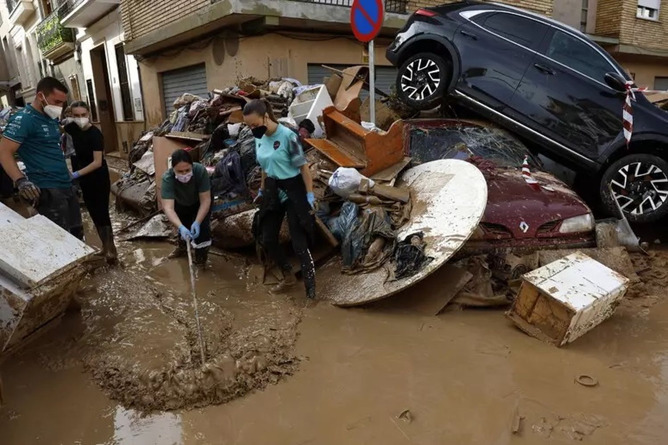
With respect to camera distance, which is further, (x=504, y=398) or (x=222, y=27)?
(x=222, y=27)

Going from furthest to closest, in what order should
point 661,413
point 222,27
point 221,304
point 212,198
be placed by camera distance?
point 222,27 > point 212,198 > point 221,304 > point 661,413

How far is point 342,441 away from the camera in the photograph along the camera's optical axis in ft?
7.39

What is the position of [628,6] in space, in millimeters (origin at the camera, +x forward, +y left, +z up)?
(14359, -9866, 7237)

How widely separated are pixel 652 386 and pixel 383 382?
1.67 meters

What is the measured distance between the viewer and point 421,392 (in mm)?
2623

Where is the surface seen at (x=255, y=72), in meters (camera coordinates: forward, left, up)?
(8.74, 1.61, 3.07)

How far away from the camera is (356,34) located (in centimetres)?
557

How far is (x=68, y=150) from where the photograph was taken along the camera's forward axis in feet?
17.1

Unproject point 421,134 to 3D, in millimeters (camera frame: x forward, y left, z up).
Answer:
(5211, -1071, 1076)

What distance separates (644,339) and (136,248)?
535 cm

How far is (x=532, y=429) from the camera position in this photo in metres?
2.30

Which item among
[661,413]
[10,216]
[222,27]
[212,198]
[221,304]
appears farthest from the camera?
[222,27]

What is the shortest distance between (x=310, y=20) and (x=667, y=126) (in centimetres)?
634

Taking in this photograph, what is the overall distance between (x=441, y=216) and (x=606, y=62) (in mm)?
3456

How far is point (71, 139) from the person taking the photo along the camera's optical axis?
484cm

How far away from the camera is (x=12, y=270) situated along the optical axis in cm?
253

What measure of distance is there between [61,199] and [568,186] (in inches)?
199

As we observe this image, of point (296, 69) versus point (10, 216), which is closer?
point (10, 216)

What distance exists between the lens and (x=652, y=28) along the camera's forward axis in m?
15.0

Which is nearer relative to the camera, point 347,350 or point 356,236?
point 347,350

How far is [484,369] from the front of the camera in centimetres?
285

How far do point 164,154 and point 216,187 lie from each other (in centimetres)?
146
